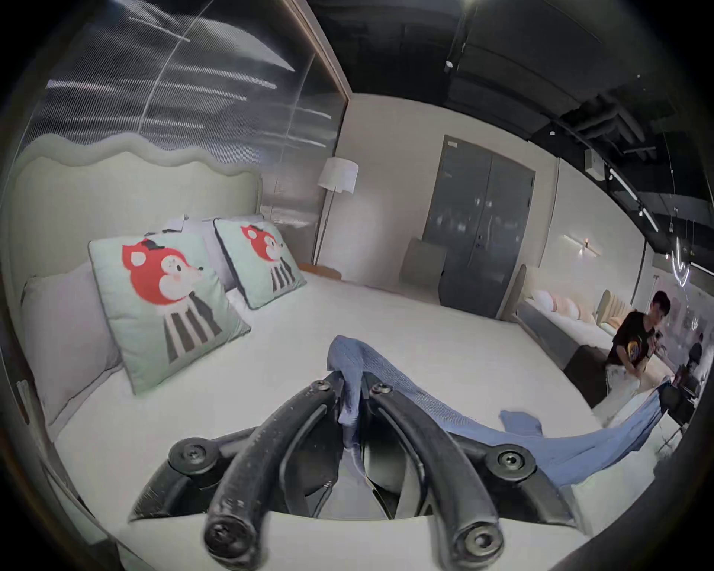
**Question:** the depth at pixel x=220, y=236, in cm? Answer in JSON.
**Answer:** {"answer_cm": 73.0}

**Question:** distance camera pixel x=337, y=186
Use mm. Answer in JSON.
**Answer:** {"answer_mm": 1938}

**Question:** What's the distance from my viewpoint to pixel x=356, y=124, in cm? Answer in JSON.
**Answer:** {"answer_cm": 233.9}

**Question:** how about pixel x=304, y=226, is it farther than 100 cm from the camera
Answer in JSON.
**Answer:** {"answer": true}

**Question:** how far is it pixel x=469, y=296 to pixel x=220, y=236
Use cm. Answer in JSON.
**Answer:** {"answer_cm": 294.6}

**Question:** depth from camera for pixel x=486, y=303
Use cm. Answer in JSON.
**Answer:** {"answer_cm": 270.7}

